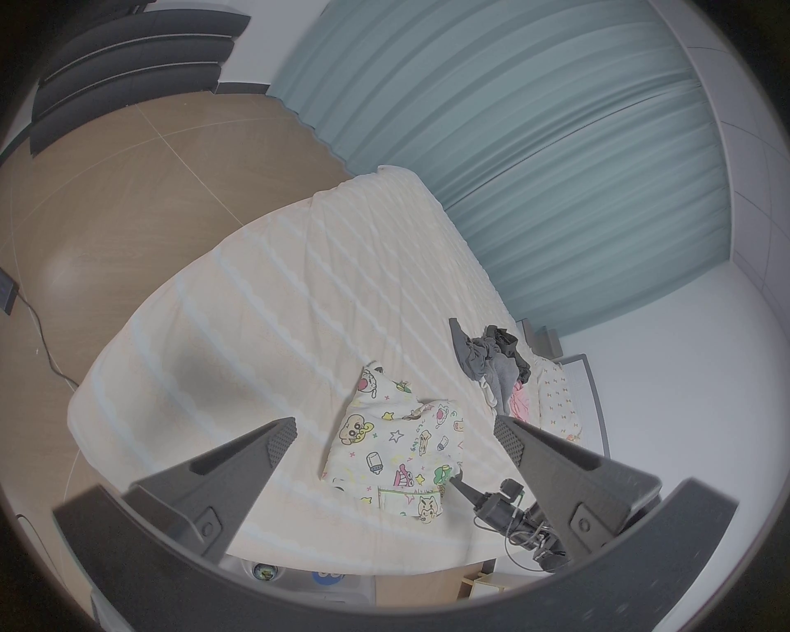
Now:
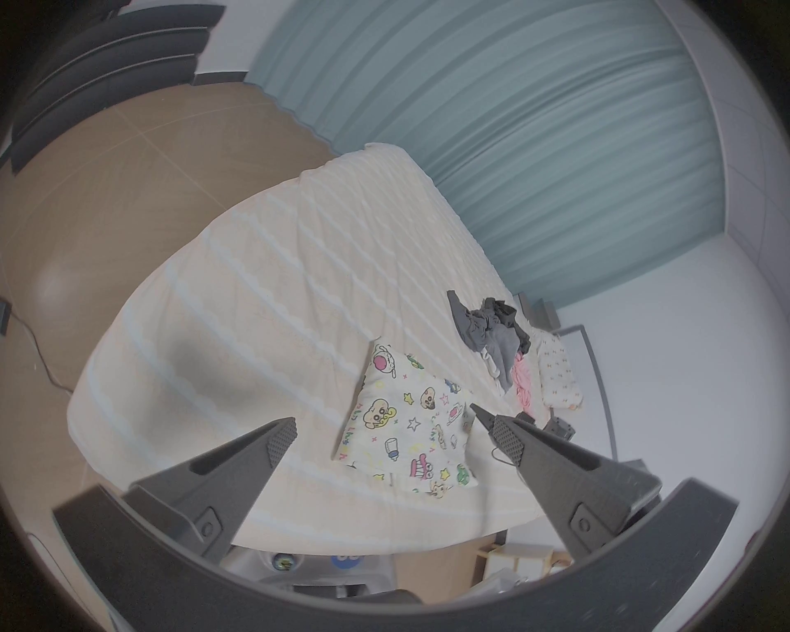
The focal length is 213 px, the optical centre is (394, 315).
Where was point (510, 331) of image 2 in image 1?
[510, 361]
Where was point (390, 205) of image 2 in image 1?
[398, 231]
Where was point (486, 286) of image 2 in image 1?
[490, 313]
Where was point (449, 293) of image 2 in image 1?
[451, 320]
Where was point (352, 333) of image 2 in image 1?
[351, 359]
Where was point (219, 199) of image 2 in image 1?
[233, 210]
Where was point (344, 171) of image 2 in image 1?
[356, 195]
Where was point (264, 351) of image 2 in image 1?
[265, 372]
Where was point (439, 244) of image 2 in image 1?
[444, 270]
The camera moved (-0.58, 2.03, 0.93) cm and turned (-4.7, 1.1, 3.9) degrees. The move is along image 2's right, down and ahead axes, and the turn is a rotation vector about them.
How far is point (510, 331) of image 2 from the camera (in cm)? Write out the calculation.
Same point in image 1: (510, 361)
Lens distortion: too large to triangulate
Depth: about 72.8 cm
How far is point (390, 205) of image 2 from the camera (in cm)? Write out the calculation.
Same point in image 1: (398, 231)
Lens distortion: too large to triangulate
Depth: about 62.4 cm
